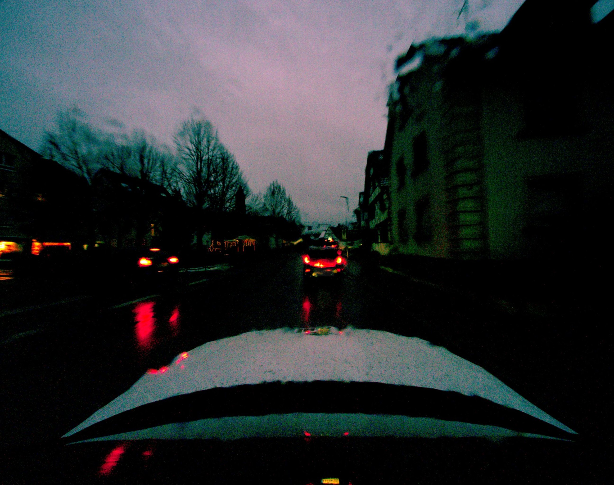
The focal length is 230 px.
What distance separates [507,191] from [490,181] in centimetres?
52

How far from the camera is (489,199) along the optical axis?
6.34 meters

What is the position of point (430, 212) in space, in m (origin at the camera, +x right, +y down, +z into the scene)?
(4.28, -1.01, 8.26)

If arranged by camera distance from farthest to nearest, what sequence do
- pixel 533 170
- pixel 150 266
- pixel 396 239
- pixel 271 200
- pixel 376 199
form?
pixel 271 200 > pixel 376 199 > pixel 396 239 > pixel 150 266 > pixel 533 170

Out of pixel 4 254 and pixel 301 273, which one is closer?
pixel 301 273

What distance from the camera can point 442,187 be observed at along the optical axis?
24.1ft

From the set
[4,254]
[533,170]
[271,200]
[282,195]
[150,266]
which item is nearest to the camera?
[533,170]

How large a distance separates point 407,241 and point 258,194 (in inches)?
730

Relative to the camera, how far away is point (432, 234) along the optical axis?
8145mm

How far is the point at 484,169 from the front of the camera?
6361 mm

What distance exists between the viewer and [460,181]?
6482mm

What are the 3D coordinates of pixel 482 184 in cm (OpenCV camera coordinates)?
(478, -156, 643)

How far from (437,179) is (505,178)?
1.77m

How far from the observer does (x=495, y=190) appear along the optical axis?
6.40 meters

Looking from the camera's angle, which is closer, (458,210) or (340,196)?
(458,210)

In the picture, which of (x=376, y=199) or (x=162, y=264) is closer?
(x=162, y=264)

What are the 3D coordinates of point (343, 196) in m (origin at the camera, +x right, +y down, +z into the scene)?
(3.34, -4.50, 23.57)

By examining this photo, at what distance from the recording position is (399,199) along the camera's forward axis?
39.1 ft

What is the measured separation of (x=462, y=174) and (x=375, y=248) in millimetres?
14297

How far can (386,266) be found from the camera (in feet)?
39.2

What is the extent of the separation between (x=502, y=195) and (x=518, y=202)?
0.43 meters

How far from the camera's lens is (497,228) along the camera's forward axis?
251 inches

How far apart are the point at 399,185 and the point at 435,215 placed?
4.28 metres
